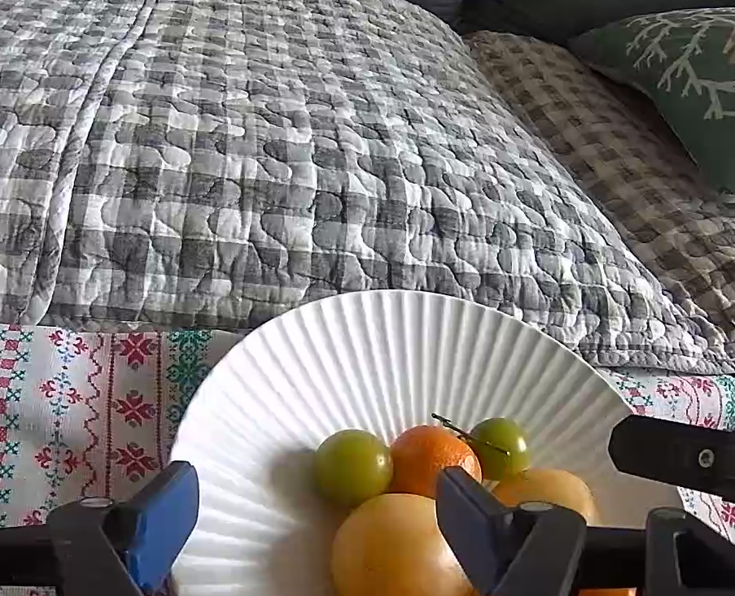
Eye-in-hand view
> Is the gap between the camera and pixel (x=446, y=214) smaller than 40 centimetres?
Yes.
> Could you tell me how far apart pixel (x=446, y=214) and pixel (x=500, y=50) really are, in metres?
0.455 metres.
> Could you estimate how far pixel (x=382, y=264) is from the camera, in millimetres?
297 millimetres.
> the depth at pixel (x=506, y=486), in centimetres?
22.3 centimetres.
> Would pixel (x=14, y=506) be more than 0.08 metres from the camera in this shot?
Yes.
